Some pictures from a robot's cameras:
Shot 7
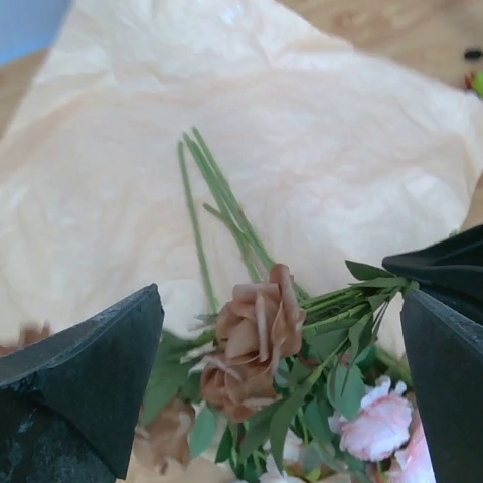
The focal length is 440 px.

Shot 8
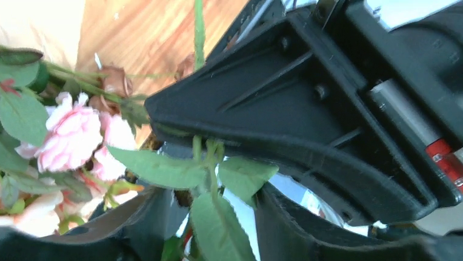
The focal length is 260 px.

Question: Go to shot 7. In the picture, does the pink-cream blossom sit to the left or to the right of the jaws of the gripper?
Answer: right

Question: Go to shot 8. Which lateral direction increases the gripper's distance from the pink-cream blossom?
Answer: right

